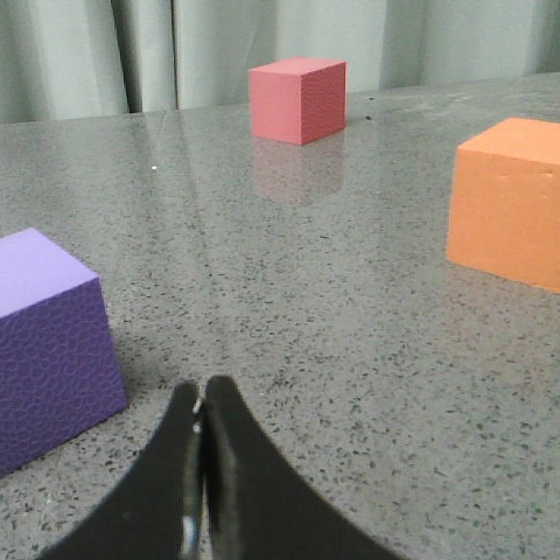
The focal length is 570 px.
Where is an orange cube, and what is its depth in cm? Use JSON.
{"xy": [512, 209], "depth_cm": 26.8}
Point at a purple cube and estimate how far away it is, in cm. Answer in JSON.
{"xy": [1, 320], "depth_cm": 18.5}
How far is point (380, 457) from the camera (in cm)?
19.6
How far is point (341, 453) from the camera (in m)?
0.199
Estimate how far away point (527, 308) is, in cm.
26.1
